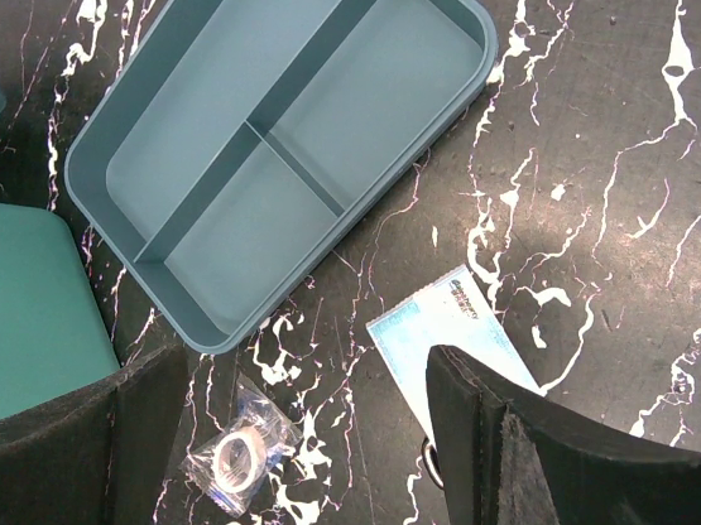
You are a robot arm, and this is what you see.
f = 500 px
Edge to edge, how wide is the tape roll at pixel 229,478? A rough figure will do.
29 millimeters
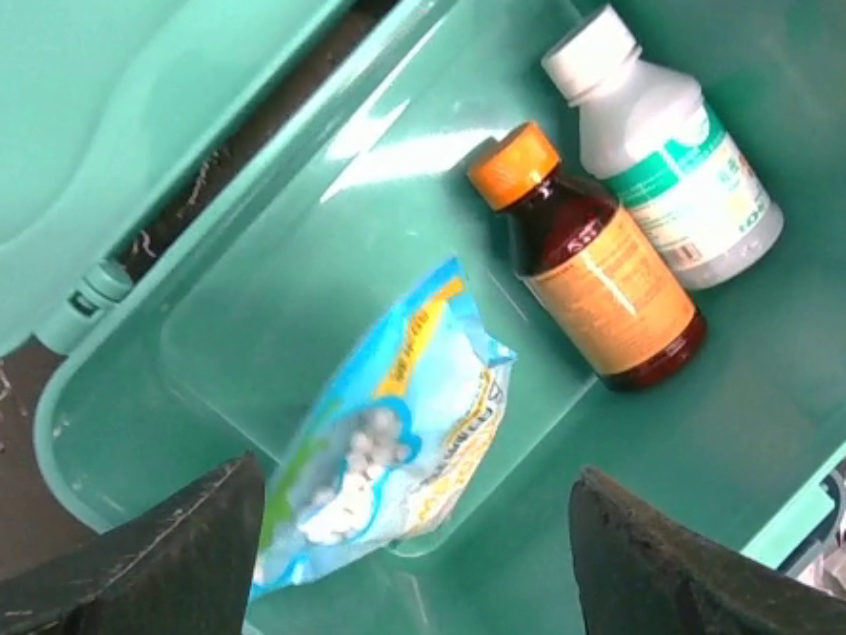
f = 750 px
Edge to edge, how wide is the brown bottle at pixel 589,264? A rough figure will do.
40 millimeters
